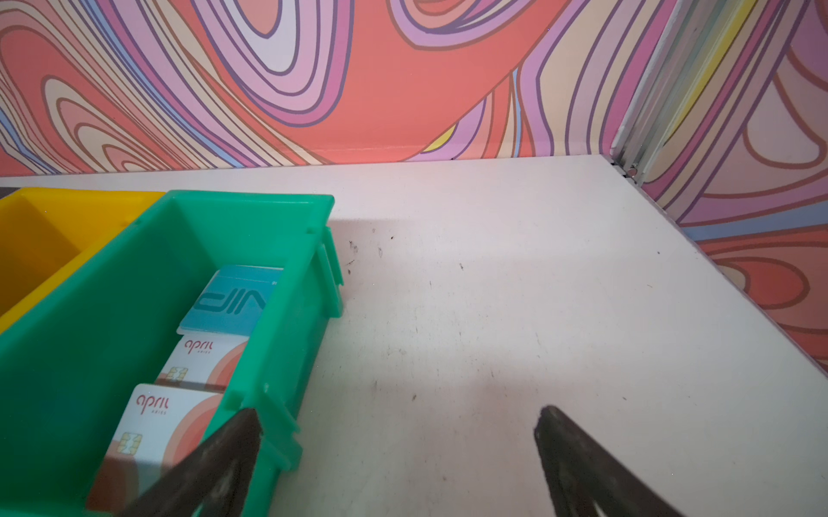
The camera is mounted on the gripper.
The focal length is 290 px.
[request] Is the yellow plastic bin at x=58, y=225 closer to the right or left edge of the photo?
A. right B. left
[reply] B
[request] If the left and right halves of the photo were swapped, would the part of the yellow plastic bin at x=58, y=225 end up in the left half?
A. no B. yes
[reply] A
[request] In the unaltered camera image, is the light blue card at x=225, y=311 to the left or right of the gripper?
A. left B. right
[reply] A
